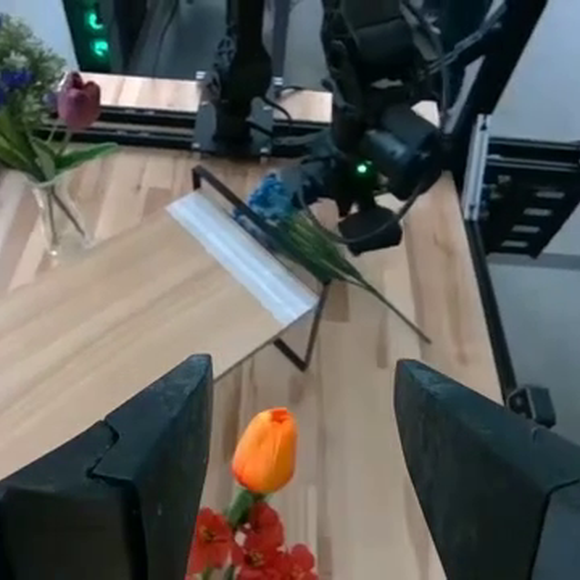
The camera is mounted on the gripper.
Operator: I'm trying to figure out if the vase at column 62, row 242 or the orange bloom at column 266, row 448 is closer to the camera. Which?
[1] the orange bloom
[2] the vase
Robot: [1]
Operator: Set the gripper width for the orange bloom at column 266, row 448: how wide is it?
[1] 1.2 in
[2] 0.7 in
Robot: [1]
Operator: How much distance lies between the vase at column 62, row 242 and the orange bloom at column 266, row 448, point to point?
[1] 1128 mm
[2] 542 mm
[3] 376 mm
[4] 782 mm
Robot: [2]
